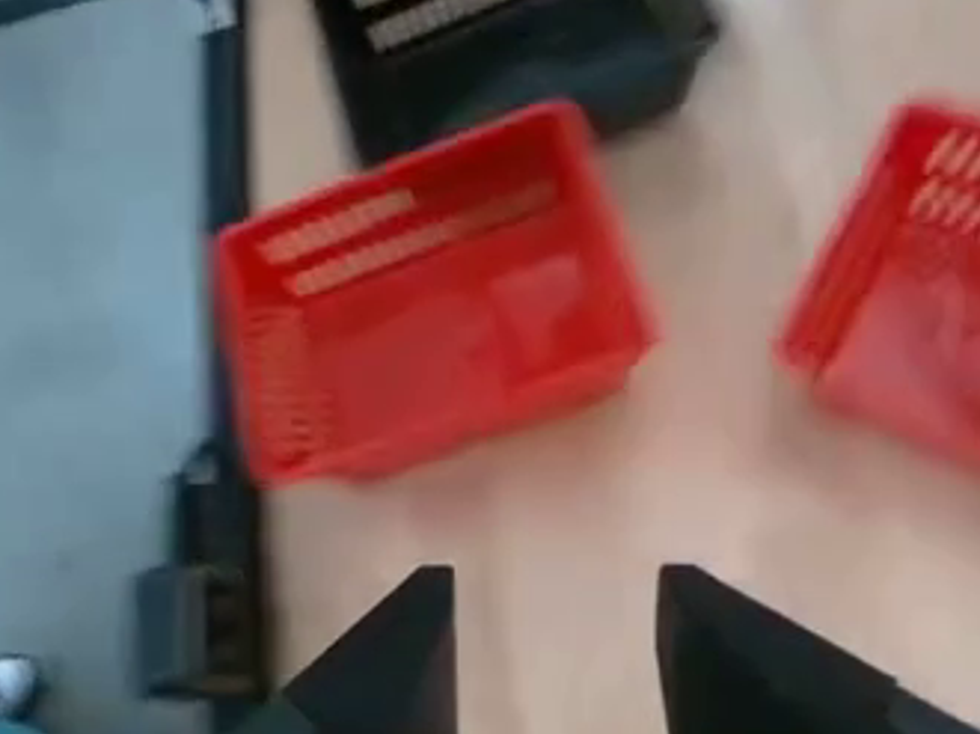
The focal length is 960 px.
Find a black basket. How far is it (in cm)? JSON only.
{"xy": [503, 13], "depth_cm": 45.7}
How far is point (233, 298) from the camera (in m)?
0.379
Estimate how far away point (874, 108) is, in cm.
40.0
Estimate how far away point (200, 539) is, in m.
0.377
